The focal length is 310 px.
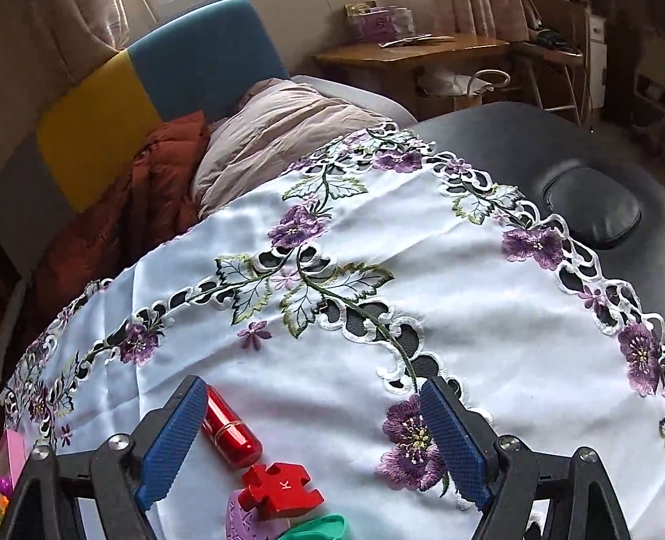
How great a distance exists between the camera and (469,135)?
1.169ft

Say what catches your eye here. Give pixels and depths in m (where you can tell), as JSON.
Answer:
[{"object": "red tube", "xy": [230, 432], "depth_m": 0.169}, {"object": "black padded table", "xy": [589, 205]}]

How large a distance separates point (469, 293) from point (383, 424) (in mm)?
115

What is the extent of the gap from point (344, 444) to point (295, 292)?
133mm

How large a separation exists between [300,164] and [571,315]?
1.207 feet

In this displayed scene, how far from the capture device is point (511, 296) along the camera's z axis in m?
0.201

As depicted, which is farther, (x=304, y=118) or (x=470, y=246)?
(x=304, y=118)

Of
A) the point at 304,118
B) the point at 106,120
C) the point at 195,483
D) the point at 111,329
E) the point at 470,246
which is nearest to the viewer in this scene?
the point at 195,483

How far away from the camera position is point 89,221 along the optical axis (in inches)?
23.35

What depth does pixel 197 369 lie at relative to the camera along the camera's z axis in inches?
9.10

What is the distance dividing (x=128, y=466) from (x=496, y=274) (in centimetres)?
24.9

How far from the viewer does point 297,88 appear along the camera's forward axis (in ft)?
1.840

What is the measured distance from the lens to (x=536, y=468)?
53 millimetres

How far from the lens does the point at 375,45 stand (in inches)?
32.29

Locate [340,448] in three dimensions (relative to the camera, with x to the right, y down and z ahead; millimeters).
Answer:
(6, 110, 167)

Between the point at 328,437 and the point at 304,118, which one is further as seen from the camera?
the point at 304,118

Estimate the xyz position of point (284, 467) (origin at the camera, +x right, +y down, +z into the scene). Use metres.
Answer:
(-0.026, 0.113, 0.149)

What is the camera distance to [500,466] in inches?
2.39
